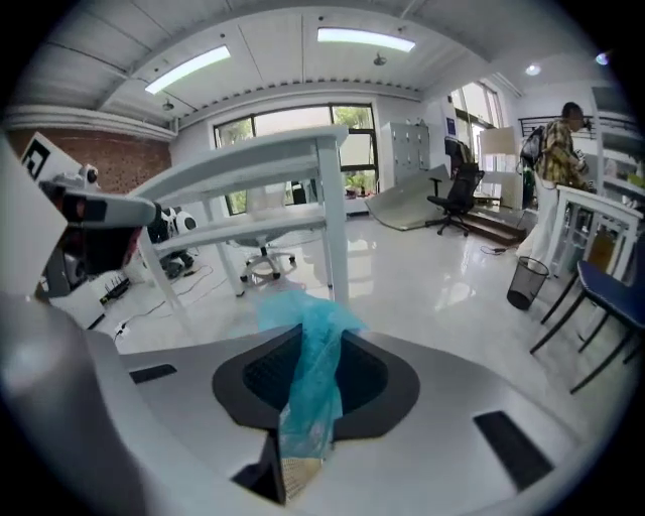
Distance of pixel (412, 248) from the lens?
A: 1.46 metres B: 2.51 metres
A
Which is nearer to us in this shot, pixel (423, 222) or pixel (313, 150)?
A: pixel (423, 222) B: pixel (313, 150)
B
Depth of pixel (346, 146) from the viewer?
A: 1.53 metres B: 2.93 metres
B
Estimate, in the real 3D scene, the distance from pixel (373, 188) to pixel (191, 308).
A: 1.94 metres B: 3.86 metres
B
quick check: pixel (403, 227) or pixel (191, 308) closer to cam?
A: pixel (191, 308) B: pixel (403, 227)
A
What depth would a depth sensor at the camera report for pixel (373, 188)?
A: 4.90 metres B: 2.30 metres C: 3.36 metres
C
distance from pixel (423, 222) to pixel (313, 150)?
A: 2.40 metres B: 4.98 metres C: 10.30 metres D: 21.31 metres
A
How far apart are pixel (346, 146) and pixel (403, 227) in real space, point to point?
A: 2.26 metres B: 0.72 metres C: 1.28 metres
A
